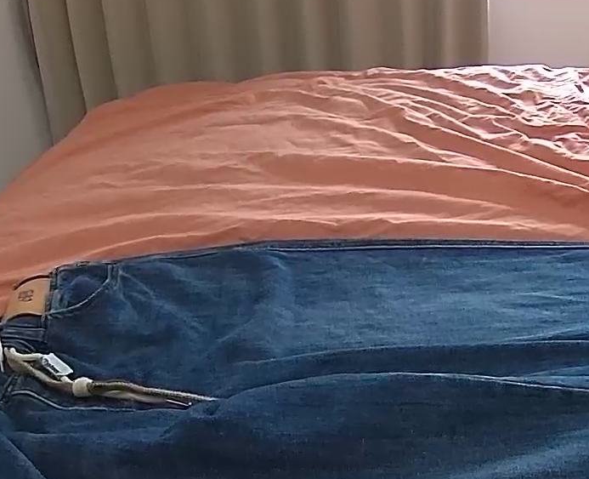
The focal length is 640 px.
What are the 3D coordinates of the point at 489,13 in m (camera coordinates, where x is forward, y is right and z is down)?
(1.838, 0.561, -0.727)

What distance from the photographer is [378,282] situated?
606 millimetres

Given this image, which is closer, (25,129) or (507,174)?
(507,174)

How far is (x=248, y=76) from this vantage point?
6.154 feet

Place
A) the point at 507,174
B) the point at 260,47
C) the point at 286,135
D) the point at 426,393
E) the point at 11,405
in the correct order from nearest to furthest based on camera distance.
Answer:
the point at 426,393 → the point at 11,405 → the point at 507,174 → the point at 286,135 → the point at 260,47

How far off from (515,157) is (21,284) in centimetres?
63.2

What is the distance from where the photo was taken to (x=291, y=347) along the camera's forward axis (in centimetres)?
52.8

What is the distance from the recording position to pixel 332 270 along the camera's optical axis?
63.1 cm

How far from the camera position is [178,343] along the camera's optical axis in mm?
548

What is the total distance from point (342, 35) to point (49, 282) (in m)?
1.387

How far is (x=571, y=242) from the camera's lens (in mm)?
634

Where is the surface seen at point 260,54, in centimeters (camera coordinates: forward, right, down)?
(183.7, -11.9, -54.7)

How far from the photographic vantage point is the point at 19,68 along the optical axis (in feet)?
6.108

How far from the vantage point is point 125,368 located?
52.8 cm

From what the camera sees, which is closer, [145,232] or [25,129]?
[145,232]

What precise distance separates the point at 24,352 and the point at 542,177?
63.9 centimetres

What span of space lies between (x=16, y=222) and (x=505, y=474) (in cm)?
72.9

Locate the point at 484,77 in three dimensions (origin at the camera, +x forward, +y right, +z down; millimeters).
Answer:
(1211, 361, -334)

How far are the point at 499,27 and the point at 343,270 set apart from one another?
1519mm

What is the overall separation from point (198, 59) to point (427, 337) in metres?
1.559

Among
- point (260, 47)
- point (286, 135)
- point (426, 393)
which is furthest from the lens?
point (260, 47)

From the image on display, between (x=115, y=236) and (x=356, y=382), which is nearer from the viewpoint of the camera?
(x=356, y=382)

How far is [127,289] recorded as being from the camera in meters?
0.625
